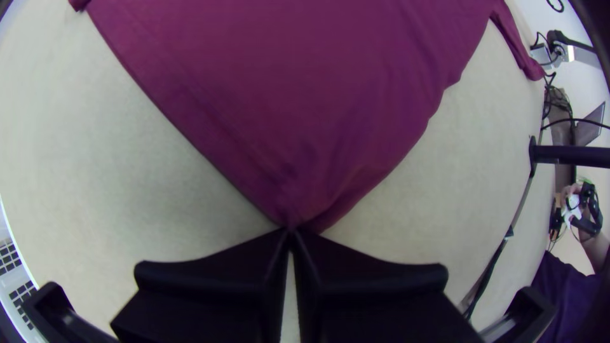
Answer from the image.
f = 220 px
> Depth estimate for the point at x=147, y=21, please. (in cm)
around 9 centimeters
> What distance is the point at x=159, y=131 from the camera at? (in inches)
around 4 inches
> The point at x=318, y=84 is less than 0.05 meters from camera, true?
nope
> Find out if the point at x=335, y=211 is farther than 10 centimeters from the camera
yep
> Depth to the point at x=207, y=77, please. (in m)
around 0.11 meters
